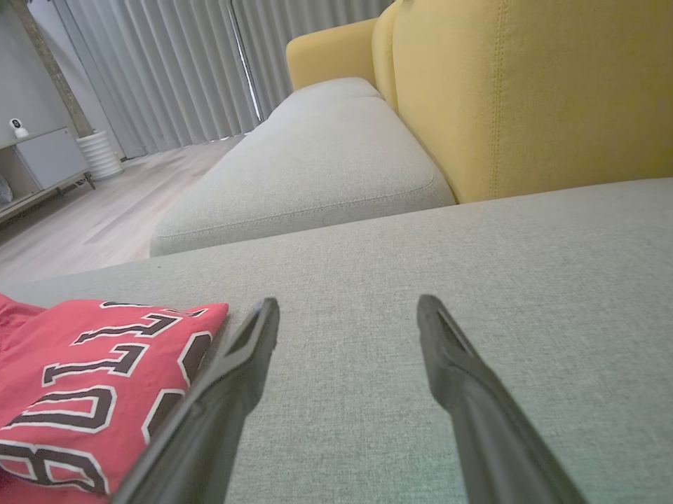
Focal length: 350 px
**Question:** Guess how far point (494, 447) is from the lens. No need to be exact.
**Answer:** approx. 6 cm

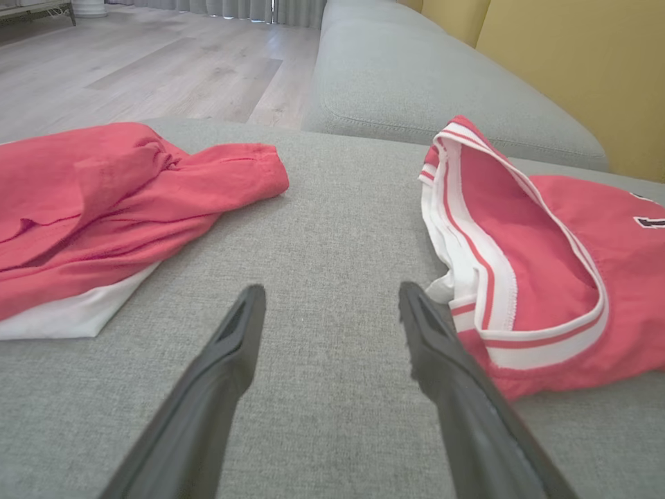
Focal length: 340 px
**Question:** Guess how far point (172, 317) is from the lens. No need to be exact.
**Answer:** approx. 17 cm

